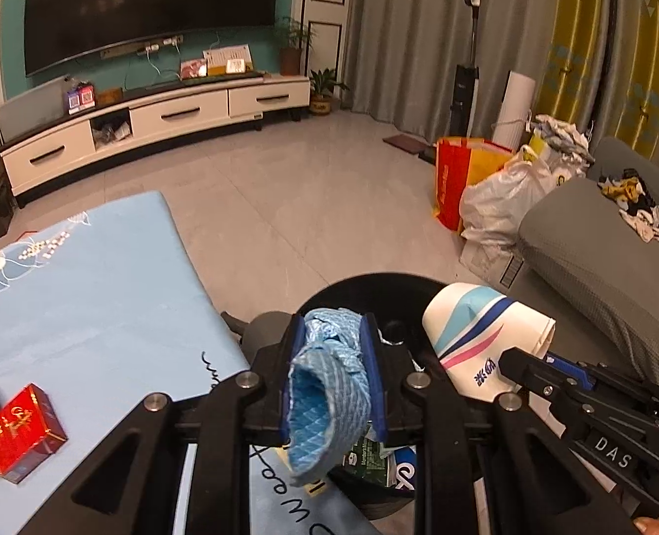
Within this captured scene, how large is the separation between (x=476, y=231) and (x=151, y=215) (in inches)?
34.59

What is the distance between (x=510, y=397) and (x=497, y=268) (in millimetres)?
947

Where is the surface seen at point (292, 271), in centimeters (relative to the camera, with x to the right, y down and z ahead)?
(-11.2, 1.3, 91.9)

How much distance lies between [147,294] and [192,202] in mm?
1016

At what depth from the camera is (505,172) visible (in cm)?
75.2

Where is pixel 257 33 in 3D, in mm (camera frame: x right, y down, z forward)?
(-503, -1601, 1583)

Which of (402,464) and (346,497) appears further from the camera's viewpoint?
(402,464)

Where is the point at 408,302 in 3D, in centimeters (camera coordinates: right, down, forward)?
(8.7, 3.9, 32.8)

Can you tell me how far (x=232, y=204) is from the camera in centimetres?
116.5

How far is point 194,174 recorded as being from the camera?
1333 mm

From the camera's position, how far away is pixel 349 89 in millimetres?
2204

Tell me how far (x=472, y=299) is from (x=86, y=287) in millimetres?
375

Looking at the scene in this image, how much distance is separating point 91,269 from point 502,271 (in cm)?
102.0

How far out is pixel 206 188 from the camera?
4.074 feet

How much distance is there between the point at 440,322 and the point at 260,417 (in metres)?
0.164

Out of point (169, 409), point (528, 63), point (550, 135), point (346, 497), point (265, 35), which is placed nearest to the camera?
point (169, 409)

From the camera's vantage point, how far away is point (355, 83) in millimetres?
2217

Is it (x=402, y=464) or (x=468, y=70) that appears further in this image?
(x=468, y=70)

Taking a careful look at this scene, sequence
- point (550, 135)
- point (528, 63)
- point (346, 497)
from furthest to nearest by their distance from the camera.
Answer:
point (528, 63) → point (550, 135) → point (346, 497)

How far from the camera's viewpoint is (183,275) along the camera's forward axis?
11.51 inches

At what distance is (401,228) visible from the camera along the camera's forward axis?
1135 millimetres

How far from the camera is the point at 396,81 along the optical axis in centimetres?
194.2

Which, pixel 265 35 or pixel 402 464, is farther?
pixel 265 35
